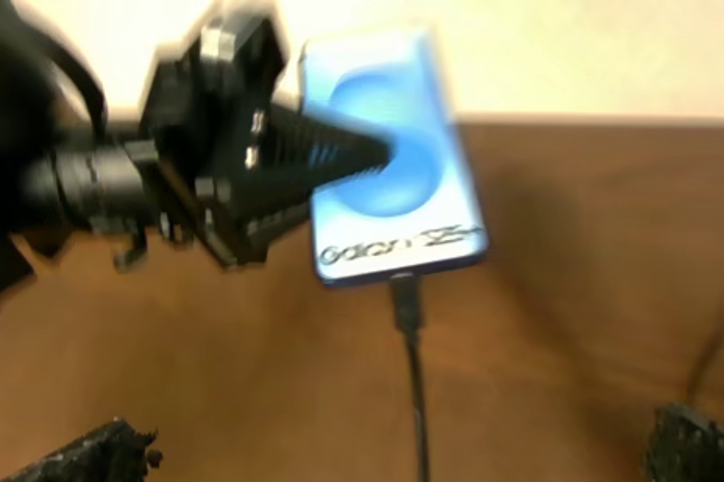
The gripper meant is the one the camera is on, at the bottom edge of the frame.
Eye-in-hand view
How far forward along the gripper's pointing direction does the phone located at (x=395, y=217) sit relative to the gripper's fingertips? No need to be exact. 0.15 metres
